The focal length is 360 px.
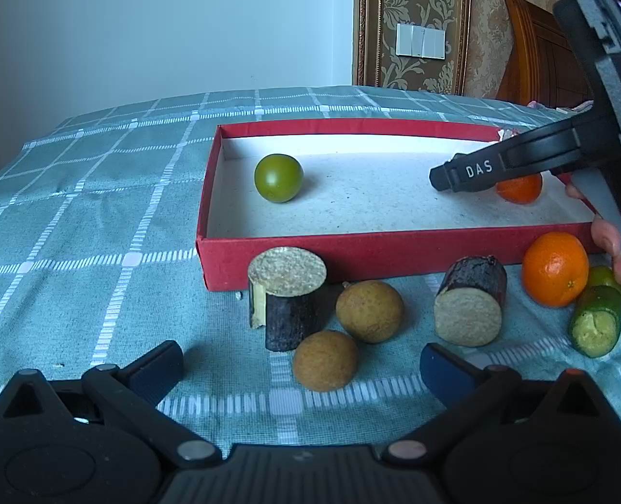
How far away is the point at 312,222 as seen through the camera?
9.30 inches

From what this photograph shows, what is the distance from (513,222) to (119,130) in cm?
48.5

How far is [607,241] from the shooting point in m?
0.161

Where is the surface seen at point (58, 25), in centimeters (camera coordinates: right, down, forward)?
(-53.9, -49.7, 51.7)

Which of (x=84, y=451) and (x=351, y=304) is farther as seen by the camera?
(x=351, y=304)

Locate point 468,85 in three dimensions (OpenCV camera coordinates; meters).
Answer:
(0.526, -0.555, 1.026)

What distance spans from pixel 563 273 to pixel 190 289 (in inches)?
8.01

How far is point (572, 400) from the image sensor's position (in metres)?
0.070

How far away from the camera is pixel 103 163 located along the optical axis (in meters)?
0.330

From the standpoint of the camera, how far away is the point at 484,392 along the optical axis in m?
0.076

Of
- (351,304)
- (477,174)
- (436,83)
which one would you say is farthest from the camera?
(436,83)

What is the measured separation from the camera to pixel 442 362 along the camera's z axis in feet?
0.373

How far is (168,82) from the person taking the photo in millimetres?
713

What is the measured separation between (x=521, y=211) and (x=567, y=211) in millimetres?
60

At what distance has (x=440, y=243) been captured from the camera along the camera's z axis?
0.593 ft

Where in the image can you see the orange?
(520, 187)

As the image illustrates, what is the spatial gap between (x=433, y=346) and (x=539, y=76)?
1.282m

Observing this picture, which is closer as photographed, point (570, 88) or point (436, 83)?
point (436, 83)
